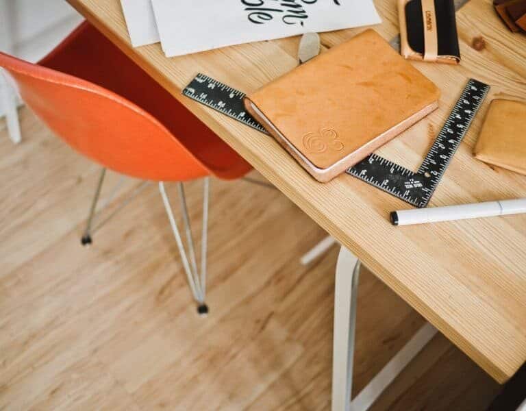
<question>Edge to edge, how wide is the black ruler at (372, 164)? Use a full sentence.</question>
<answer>The real-world width of the black ruler at (372, 164) is close to 0.19 meters.</answer>
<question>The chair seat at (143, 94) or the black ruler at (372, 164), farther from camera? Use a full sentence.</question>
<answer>Between the chair seat at (143, 94) and the black ruler at (372, 164), the object deeper in the scene is the chair seat.</answer>
